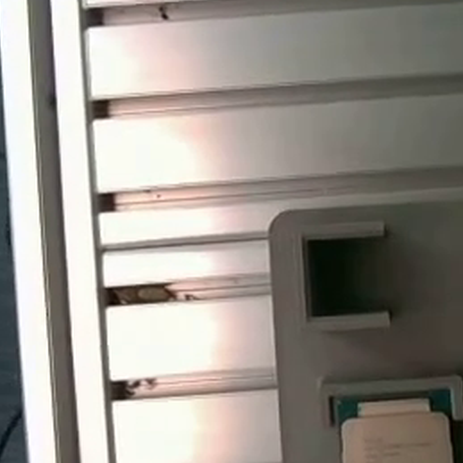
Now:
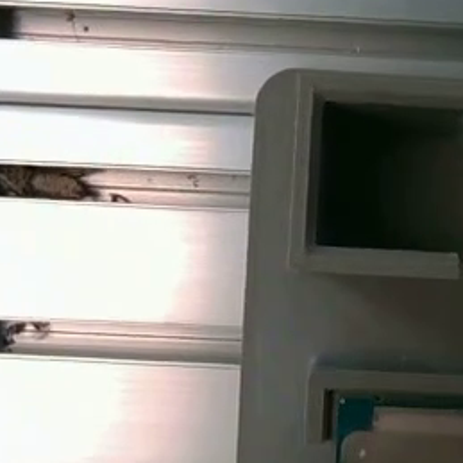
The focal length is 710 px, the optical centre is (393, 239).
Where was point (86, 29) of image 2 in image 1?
[159, 196]
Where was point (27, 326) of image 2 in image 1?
[142, 381]
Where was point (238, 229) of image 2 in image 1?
[265, 307]
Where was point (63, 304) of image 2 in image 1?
[164, 367]
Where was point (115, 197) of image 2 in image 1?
[187, 296]
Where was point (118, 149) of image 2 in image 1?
[188, 268]
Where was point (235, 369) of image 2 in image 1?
[274, 392]
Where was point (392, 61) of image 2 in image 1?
[346, 196]
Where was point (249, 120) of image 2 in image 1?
[264, 242]
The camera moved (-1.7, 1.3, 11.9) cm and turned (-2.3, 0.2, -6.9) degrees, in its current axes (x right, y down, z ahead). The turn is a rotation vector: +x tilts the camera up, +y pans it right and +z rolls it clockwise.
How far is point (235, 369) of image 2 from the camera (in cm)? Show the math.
Match in image 1: (274, 392)
Lens distortion: small
Without the rotation = (274, 392) rotated by (2.3, -0.2, 6.9) degrees = (257, 347)
Shift in x = 257 - 235 = 22 px
Pixels from centre = 257 - 393 = -136 px
Depth = (focal length × move right - pixels from centre × move ahead) / shift = (710 × (-1.7) - (-136) × 11.9) / 22 = (-1207 - (-1618.4)) / 22 = 411.4 / 22 = 18.7 cm
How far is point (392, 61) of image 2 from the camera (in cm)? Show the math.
Match in image 1: (346, 196)
Lens distortion: small
Without the rotation = (346, 196) rotated by (2.3, -0.2, 6.9) degrees = (351, 162)
Shift in y = 162 - 61 = 101 px
Pixels from centre = 162 - 239 = -77 px
Depth = (focal length × move down - pixels from centre × move ahead) / shift = (710 × 1.3 - (-77) × 11.9) / 101 = (923 - (-916.3)) / 101 = 1839.3 / 101 = 18.2 cm
